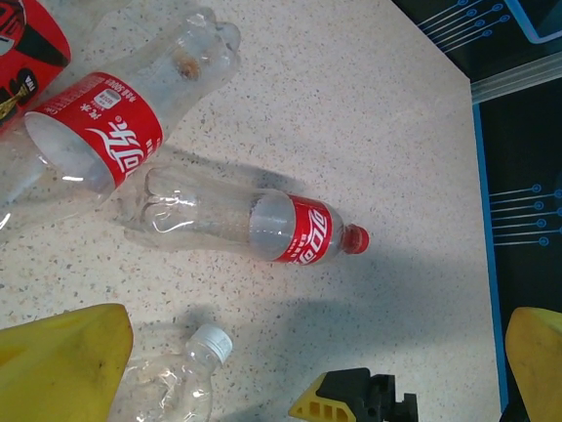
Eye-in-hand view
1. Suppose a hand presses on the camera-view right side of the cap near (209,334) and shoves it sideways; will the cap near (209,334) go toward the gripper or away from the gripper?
away from the gripper
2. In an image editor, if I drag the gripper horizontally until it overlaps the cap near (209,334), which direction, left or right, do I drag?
left
